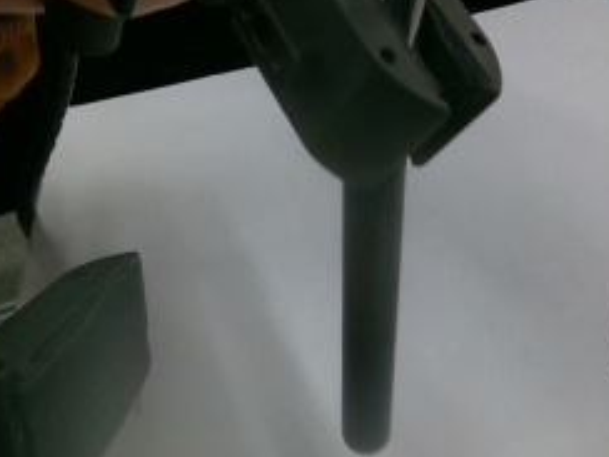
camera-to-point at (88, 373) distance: 7.3 cm
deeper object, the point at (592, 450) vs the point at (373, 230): the point at (592, 450)
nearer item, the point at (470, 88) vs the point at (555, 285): the point at (470, 88)
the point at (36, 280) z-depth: 28.3 cm
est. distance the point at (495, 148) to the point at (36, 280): 26.1 cm
